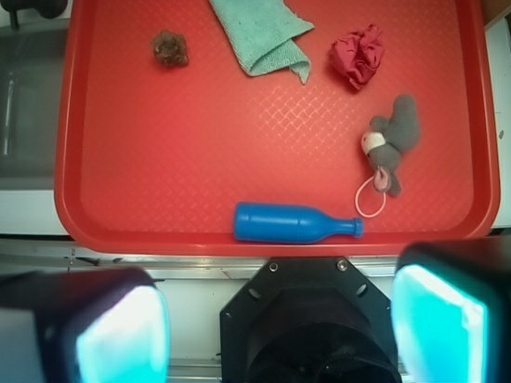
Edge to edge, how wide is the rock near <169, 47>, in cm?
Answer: 3cm
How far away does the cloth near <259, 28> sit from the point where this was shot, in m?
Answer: 0.28m
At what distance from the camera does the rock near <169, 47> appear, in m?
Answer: 0.26m
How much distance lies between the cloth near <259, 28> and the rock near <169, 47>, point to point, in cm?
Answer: 8cm
